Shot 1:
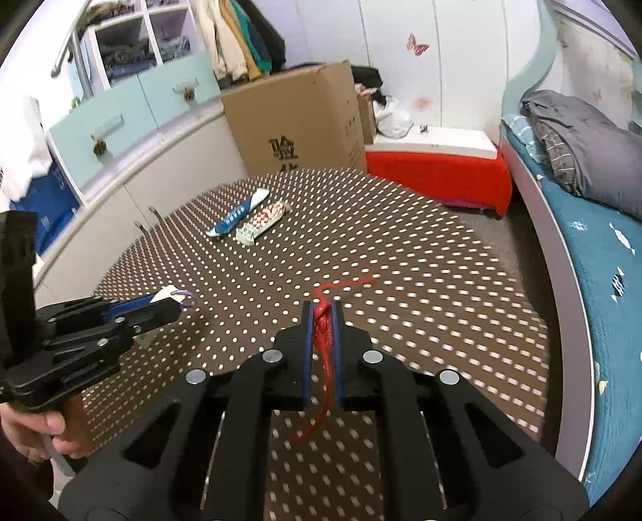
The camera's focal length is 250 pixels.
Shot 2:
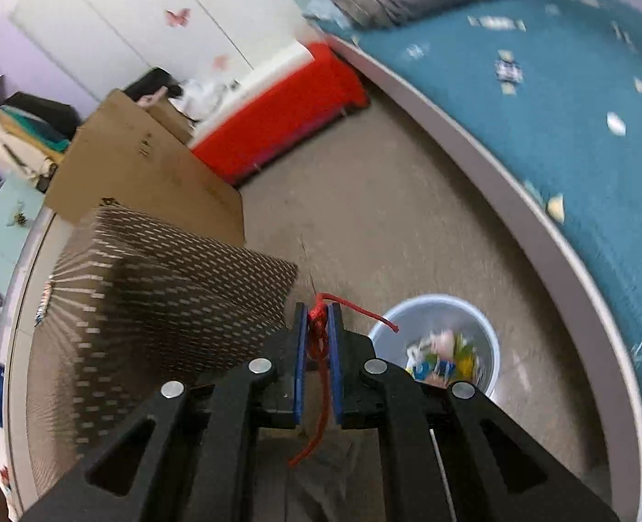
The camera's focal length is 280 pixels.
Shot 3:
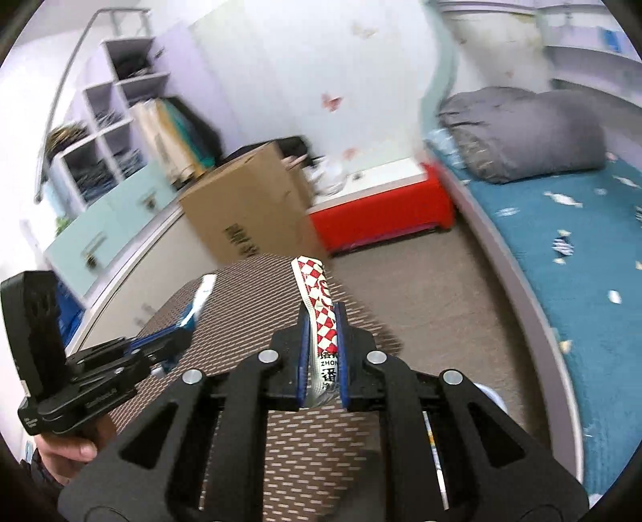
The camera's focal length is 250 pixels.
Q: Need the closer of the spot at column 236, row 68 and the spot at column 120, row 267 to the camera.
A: the spot at column 120, row 267
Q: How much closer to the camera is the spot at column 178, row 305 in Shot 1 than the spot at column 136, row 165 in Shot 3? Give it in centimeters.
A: 79.7 centimeters
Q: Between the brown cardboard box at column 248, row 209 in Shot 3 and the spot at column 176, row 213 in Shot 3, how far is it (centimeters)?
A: 40.1 centimeters
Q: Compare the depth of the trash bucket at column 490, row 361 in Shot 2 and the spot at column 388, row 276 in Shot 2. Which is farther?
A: the spot at column 388, row 276 in Shot 2
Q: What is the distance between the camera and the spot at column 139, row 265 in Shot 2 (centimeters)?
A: 19.1 centimeters
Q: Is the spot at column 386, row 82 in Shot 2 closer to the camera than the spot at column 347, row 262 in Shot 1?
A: no
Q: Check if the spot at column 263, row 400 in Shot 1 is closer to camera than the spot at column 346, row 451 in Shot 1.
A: yes
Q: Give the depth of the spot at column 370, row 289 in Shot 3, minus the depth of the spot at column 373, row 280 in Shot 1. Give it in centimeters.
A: 106.9 centimeters
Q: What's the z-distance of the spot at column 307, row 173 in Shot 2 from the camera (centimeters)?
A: 118.7 centimeters
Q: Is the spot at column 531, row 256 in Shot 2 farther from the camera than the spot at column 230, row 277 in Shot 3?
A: no
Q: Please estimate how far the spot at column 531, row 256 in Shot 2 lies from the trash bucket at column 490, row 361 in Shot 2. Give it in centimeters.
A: 19.1 centimeters
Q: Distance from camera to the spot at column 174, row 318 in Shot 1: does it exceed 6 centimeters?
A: yes
